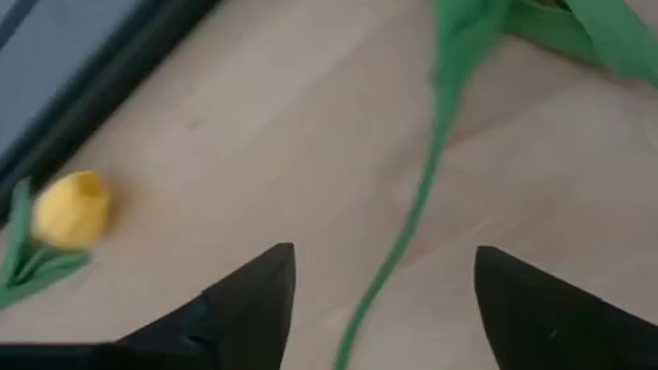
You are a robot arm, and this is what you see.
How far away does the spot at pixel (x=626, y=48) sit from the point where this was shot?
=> 144 mm
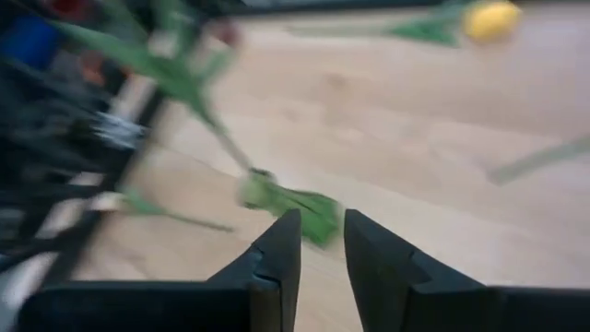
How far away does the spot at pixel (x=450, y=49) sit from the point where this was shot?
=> 356 mm
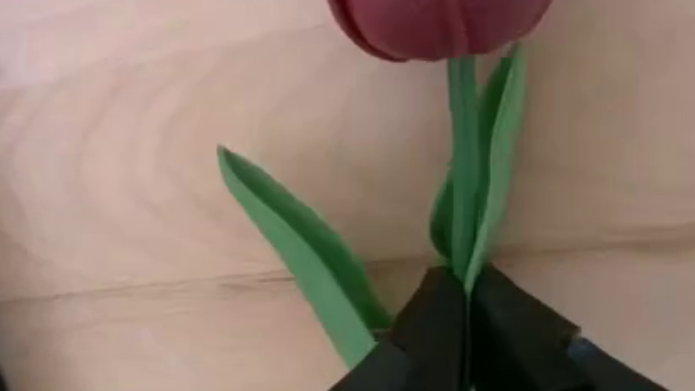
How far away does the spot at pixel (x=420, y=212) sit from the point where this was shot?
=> 104 mm
